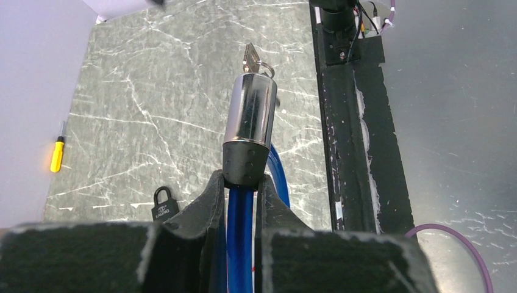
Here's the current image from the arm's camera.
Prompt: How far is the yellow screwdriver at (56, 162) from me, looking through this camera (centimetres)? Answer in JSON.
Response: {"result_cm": 69.1}

